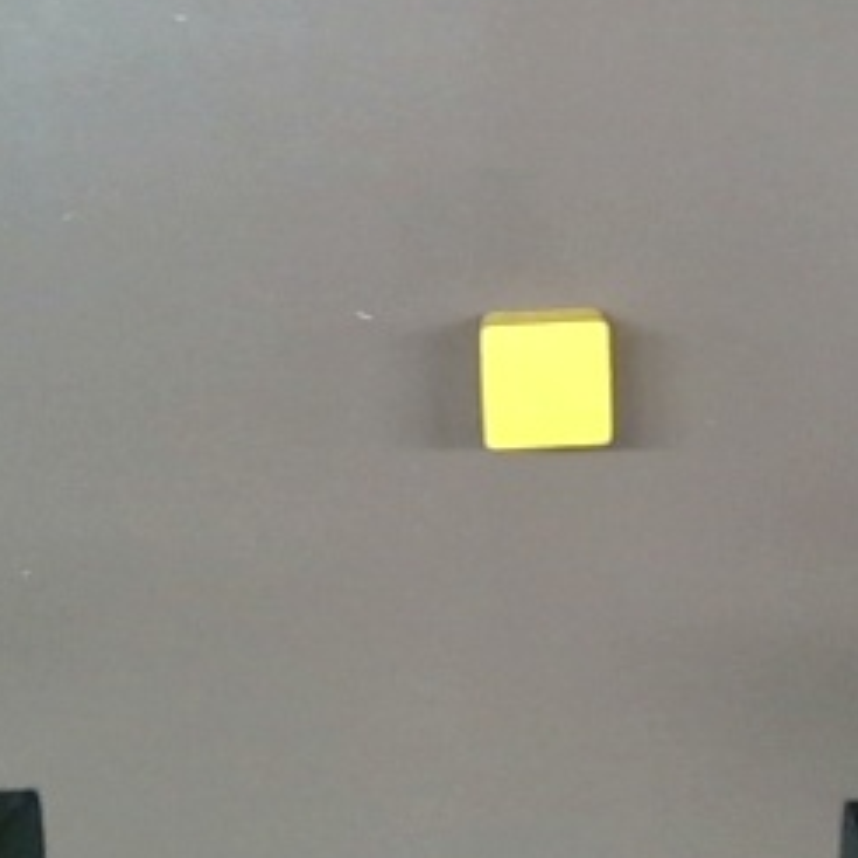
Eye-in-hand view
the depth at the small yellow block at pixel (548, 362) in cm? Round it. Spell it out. Fifty-three centimetres
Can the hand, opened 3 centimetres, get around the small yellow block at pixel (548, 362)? No
